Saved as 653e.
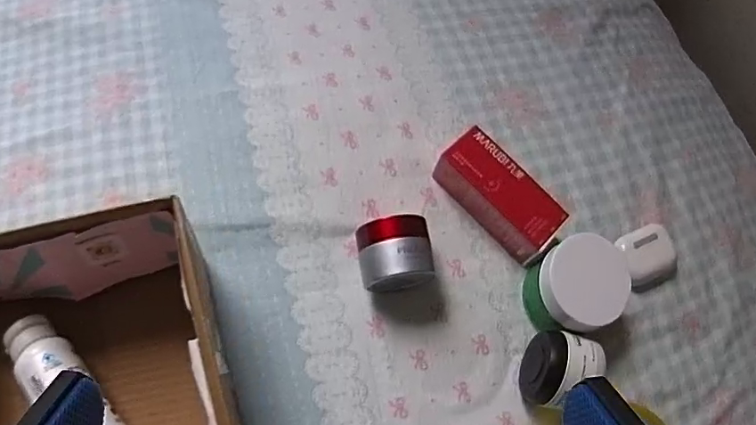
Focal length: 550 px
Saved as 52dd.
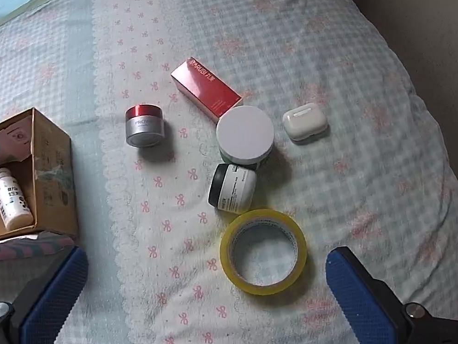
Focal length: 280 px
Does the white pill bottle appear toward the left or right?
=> left
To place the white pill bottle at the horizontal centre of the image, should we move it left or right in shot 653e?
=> right
